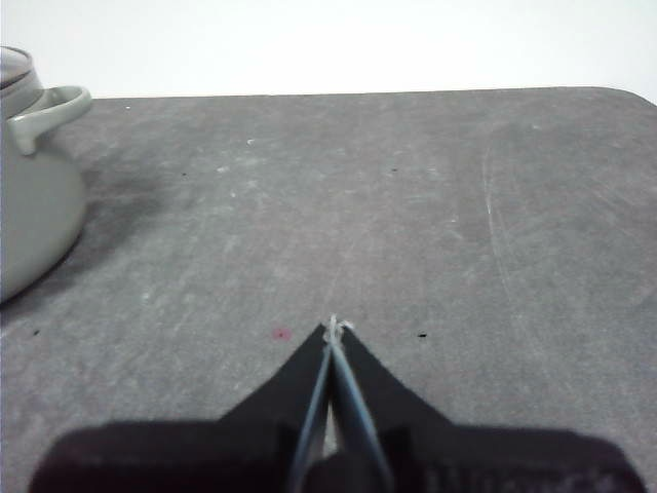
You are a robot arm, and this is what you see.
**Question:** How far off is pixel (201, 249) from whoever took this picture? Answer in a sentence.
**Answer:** The distance from the camera to pixel (201, 249) comes out to 37.0 cm.

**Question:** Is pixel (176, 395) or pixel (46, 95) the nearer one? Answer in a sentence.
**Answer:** For pixel (176, 395) versus pixel (46, 95), closer to the camera is pixel (176, 395).

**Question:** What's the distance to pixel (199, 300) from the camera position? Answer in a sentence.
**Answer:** Along the camera's viewing axis, pixel (199, 300) is 31.9 cm out.

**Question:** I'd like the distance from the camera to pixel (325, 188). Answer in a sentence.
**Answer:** The range from the camera to pixel (325, 188) is 45.2 cm.

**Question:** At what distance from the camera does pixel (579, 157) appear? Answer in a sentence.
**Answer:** In camera coordinates, pixel (579, 157) has a depth of 49.1 cm.

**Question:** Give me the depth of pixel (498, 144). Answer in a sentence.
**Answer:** The camera depth at pixel (498, 144) is 52.9 cm.

